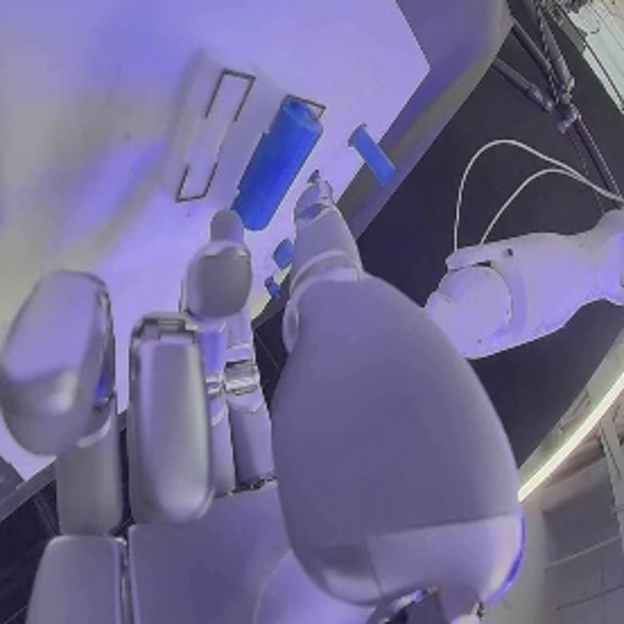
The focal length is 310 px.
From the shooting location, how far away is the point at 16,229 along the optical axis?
7.8 cm

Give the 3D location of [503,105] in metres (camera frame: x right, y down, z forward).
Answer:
(0.471, -0.395, 0.602)

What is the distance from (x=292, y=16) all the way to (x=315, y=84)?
0.053 metres

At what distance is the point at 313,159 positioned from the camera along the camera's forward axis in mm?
233

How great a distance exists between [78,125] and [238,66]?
71mm

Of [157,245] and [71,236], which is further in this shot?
[157,245]

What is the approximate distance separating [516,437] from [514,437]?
10 mm

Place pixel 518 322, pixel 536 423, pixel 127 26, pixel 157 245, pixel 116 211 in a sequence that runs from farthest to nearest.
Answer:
pixel 536 423, pixel 518 322, pixel 157 245, pixel 116 211, pixel 127 26

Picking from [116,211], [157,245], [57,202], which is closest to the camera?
[57,202]

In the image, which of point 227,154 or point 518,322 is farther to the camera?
point 518,322

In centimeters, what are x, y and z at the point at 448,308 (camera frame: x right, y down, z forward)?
(16.0, -0.3, 34.1)

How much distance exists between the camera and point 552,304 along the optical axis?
0.329 metres

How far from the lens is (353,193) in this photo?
0.419m

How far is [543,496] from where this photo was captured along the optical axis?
2176 mm

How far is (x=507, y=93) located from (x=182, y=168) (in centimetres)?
78.5

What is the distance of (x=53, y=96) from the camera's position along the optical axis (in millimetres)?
62

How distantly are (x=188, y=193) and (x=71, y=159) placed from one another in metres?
0.059

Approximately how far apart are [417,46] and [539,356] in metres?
0.962

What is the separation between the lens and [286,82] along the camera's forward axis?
0.481 feet

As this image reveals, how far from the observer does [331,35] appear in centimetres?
14.3

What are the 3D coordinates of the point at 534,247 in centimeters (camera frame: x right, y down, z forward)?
(29.0, -6.5, 33.8)

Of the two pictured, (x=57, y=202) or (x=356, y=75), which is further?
(x=356, y=75)

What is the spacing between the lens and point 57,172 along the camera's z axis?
0.081 m
